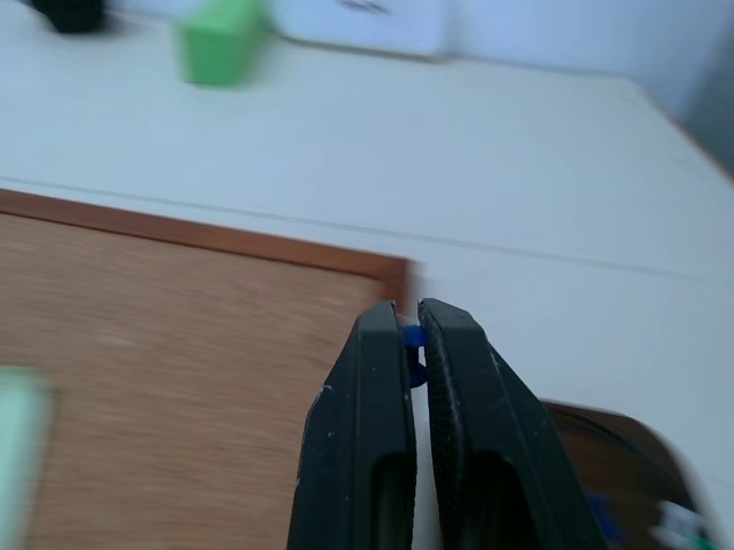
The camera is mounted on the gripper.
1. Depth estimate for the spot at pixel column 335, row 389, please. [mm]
I'd estimate 70 millimetres.
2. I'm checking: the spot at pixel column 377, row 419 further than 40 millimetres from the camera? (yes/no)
yes
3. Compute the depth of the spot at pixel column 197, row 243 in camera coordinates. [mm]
The camera is 231 millimetres from the spot at pixel column 197, row 243.
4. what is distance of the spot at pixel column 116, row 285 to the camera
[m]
That's 0.204 metres.
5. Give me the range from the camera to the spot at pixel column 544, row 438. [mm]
I'd say 61 millimetres.
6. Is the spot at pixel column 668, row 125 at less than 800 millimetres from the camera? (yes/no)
yes
